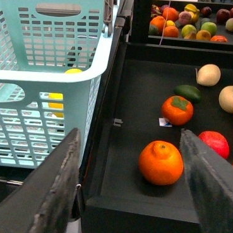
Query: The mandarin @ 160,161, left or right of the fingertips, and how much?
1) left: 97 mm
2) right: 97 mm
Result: 2)
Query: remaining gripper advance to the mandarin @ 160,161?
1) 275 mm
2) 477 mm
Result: 1)
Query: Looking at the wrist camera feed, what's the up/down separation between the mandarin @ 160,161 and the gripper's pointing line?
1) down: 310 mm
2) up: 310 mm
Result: 1)
